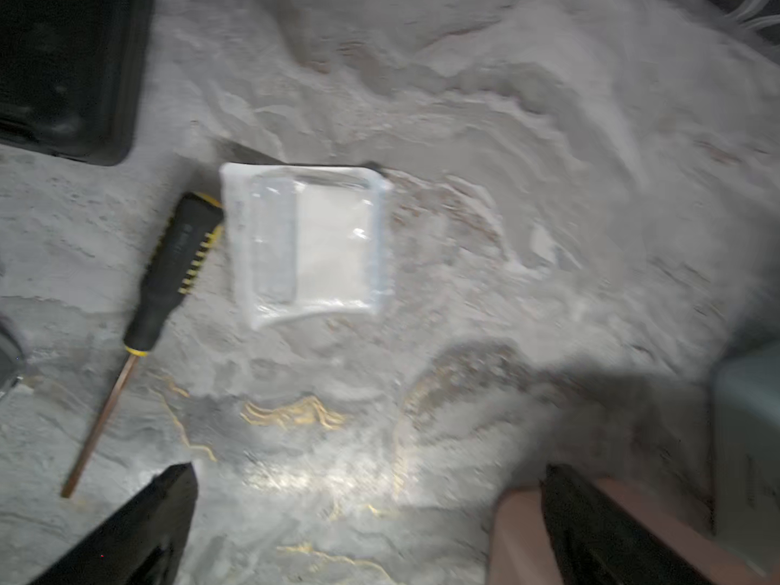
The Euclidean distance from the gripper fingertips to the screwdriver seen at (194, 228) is 0.17 m.
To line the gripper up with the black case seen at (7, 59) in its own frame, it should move 0.15 m left and 0.10 m up.
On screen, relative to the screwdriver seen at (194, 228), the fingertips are lower.
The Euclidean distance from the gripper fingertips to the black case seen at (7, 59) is 0.21 m.
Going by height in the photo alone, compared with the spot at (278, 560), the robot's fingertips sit higher.
